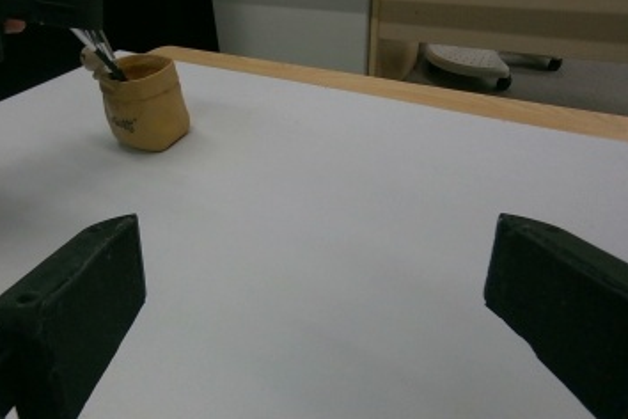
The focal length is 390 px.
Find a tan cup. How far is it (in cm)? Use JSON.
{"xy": [142, 100], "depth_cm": 35.8}
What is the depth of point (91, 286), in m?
0.070
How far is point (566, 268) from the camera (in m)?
0.073
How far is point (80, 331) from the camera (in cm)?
6.6
